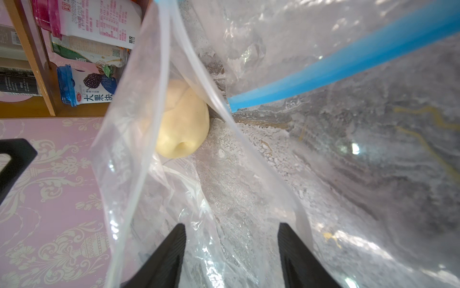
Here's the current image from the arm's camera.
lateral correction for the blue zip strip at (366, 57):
right: 74 millimeters
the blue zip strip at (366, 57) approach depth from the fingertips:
36 millimeters
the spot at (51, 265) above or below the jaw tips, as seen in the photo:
below
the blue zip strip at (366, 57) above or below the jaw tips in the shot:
above
